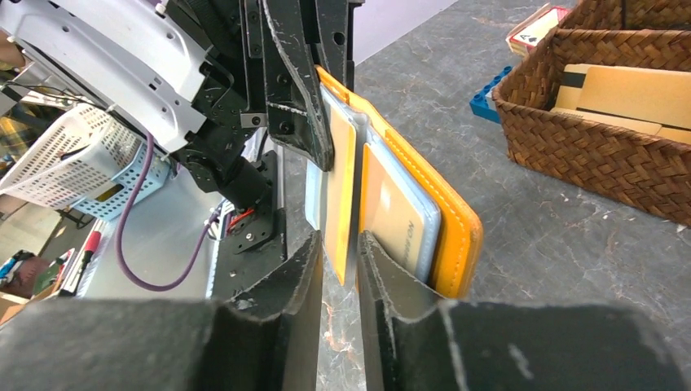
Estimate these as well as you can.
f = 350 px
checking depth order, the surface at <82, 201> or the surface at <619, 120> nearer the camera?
The surface at <619, 120>.

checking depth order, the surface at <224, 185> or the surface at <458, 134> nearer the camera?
The surface at <458, 134>.

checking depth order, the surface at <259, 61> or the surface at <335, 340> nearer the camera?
The surface at <259, 61>.

